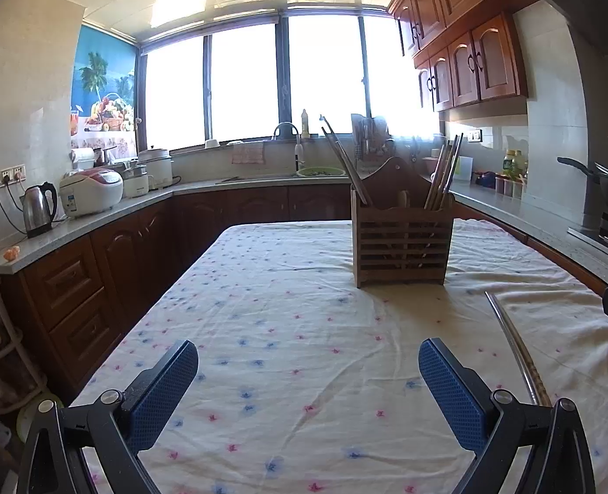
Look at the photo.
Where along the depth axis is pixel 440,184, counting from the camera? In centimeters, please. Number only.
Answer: 37.0
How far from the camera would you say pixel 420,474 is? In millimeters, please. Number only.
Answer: 120
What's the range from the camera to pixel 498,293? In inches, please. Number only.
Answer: 13.0
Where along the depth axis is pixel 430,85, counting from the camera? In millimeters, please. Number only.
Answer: 1490
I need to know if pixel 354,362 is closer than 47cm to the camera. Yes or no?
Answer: yes
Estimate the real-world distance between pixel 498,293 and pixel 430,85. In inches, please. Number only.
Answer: 69.8
